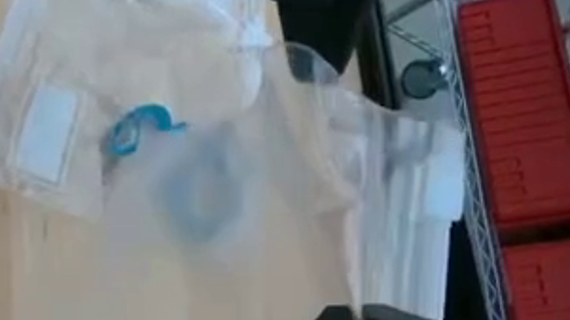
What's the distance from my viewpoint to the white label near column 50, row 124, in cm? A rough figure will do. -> Close to 29 cm.
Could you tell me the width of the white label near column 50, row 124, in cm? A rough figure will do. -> roughly 2 cm
